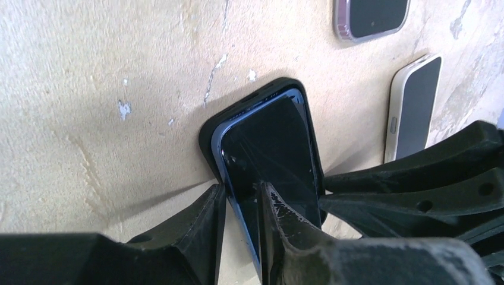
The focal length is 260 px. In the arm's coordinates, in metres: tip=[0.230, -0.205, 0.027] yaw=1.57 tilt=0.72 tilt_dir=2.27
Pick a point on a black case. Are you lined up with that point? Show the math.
Black case: at (284, 83)
Going straight down, the gripper lands at: (236, 183)
Offset right in the image ~ 0.037 m
Offset up in the image ~ 0.056 m
Image right, in the arm's axes = (cos(yaw), sin(yaw)) = (cos(1.57), sin(1.57)) = (0.001, 1.000)
Image up, in the arm's axes = (-sin(yaw), cos(yaw)) = (-1.000, 0.001)
Move = offset right * image right + offset up * image up = 0.037 * (0.001, 1.000) + 0.056 * (-1.000, 0.001) = (-0.056, 0.037) m
New position = tip + move = (0.230, -0.205) + (-0.056, 0.037) = (0.174, -0.168) m
Length of the move = sqrt((-0.056)**2 + 0.037**2) = 0.067 m
Lined up (within 0.02 m)? 0.067 >= 0.02, so no
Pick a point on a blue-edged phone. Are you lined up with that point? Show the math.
Blue-edged phone: at (263, 143)
Going straight down, the gripper lands at: (236, 183)
Offset right in the image ~ 0.021 m
Offset up in the image ~ 0.021 m
Image right, in the arm's axes = (cos(yaw), sin(yaw)) = (cos(1.57), sin(1.57)) = (0.001, 1.000)
Image up, in the arm's axes = (-sin(yaw), cos(yaw)) = (-1.000, 0.001)
Move = offset right * image right + offset up * image up = 0.021 * (0.001, 1.000) + 0.021 * (-1.000, 0.001) = (-0.021, 0.021) m
New position = tip + move = (0.230, -0.205) + (-0.021, 0.021) = (0.209, -0.184) m
Length of the move = sqrt((-0.021)**2 + 0.021**2) = 0.030 m
Lined up (within 0.02 m)? 0.030 >= 0.02, so no
